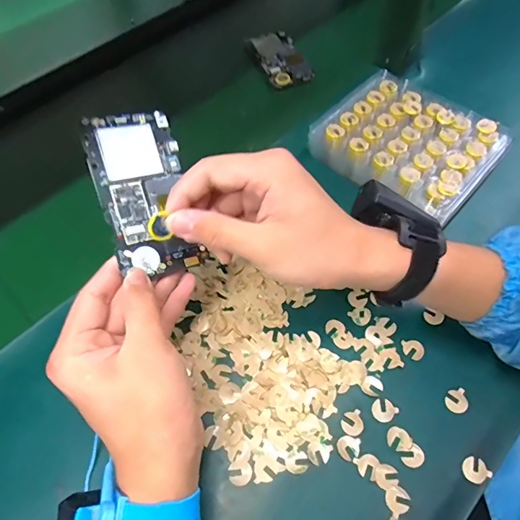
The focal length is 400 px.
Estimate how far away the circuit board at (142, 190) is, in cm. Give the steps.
Edge pixels: (120, 114), (165, 277)
Physical span ≈ 12.7 cm
Apparent span = sqrt((165 - 120)^2 + (277 - 114)^2) = 169 px
Distance from the camera = focal length * physical span / apparent span = 400 * 12.7 / 169 = 30.1 cm
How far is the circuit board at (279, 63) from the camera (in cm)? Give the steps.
Edge pixels: (262, 34), (295, 84)
Physical span ≈ 8.6 cm
Apparent span = sqrt((295 - 262)^2 + (84 - 34)^2) = 60 px
Distance from the camera = focal length * physical span / apparent span = 400 * 8.6 / 60 = 57.3 cm
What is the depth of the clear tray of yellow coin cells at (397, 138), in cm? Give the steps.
Edge pixels: (330, 108), (482, 183)
Physical span ≈ 18.6 cm
Apparent span = sqrt((482 - 330)^2 + (183 - 108)^2) = 169 px
Distance from the camera = focal length * physical span / apparent span = 400 * 18.6 / 169 = 44.0 cm
